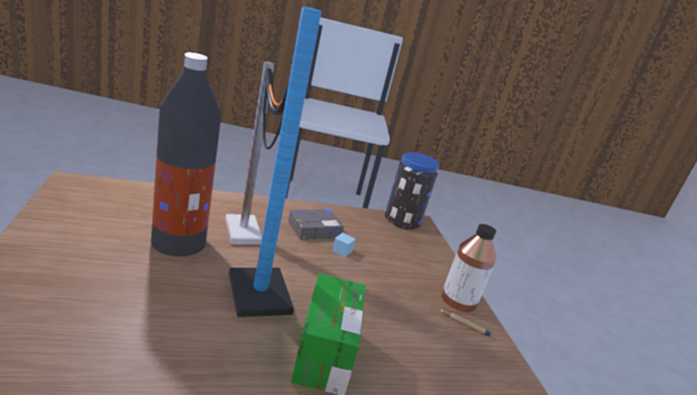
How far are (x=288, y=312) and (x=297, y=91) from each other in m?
0.318

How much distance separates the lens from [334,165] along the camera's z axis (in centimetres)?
299.1

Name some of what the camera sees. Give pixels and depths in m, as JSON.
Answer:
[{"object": "box", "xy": [330, 335], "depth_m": 0.578}, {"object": "pencil", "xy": [467, 322], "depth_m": 0.790}, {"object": "bottle", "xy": [471, 270], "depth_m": 0.794}]

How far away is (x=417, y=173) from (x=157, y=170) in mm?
499

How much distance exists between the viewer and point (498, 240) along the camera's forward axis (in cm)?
256.7

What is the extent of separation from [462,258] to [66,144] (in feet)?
7.567

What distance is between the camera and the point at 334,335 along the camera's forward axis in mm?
579

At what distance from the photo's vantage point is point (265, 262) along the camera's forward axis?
2.322 feet

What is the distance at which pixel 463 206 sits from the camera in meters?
2.881

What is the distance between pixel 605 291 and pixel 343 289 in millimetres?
2093

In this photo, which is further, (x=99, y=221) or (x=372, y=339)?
(x=99, y=221)

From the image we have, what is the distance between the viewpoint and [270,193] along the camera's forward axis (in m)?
0.667

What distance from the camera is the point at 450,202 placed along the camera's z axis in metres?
2.881

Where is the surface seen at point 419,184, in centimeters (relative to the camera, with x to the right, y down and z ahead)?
(14.6, -2.6, 100.2)

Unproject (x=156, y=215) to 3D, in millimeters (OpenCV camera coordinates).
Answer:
(-300, 28, 764)

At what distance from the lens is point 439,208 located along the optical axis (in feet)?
9.084

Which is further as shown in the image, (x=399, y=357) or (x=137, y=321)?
(x=399, y=357)

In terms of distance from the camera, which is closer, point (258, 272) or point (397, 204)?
point (258, 272)
